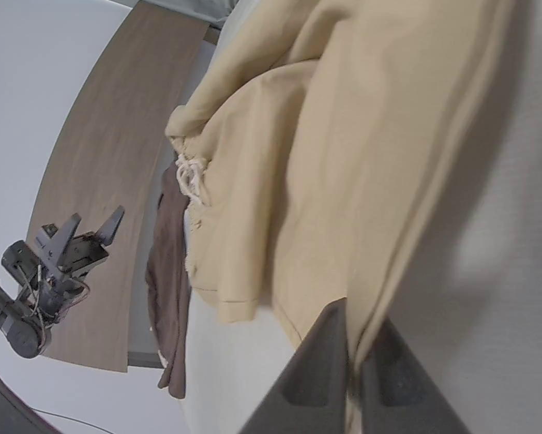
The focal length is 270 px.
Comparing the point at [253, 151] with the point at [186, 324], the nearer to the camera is the point at [253, 151].
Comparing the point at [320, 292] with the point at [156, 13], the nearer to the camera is the point at [320, 292].
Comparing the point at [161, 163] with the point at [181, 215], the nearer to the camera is the point at [181, 215].
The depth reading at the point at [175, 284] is 44.8 centimeters.
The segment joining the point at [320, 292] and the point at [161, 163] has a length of 101.2 centimeters.
